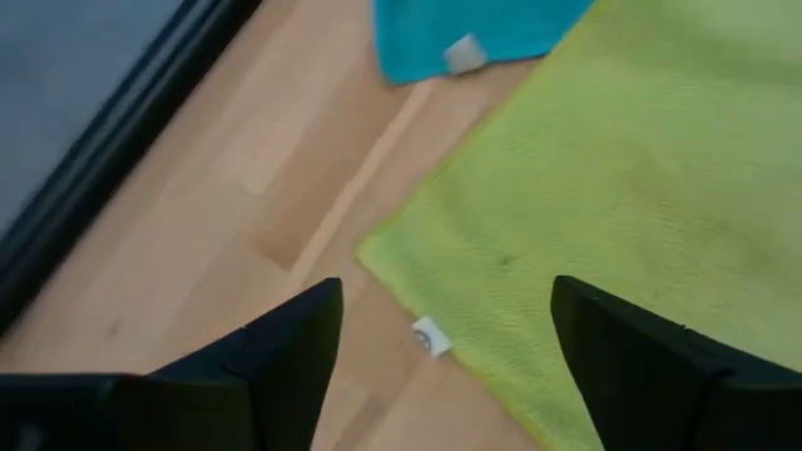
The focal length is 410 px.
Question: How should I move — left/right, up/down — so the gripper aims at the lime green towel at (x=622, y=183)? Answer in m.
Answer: right: 0.10 and up: 0.01

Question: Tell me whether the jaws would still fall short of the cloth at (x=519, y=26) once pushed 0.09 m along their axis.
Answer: Yes

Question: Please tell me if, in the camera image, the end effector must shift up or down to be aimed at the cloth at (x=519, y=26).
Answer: up

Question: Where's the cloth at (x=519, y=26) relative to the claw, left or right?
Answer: right

